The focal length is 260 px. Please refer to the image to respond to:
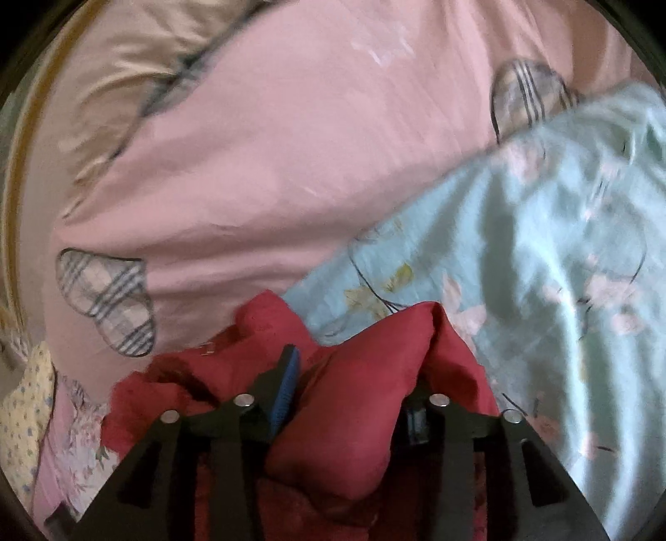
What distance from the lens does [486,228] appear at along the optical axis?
169 millimetres

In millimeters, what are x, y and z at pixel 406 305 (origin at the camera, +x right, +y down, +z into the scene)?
(52, 16, 189)

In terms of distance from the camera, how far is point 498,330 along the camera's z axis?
0.15 m

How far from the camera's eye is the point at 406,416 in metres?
0.08

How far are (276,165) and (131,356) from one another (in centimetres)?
36.4

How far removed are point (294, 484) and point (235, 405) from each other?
3.4 cm

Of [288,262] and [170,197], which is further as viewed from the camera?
[288,262]

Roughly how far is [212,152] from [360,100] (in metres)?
0.14

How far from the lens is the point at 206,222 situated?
0.681ft

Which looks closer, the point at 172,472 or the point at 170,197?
the point at 172,472

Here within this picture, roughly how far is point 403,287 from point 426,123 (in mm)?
150

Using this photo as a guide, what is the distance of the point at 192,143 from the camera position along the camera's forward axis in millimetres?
180

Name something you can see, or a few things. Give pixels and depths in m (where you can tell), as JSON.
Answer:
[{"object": "light blue floral sheet", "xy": [540, 271], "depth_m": 0.133}, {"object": "beige pillow", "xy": [112, 91]}, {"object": "pink bedcover", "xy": [291, 125], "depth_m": 0.185}, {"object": "red jacket", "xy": [358, 399], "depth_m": 0.077}]

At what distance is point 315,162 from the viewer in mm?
198

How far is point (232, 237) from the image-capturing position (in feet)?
0.73

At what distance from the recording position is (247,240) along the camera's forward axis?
22.9 cm

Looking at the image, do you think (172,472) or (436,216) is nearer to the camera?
(172,472)

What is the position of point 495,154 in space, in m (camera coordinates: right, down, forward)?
(0.154, -0.127, 0.191)
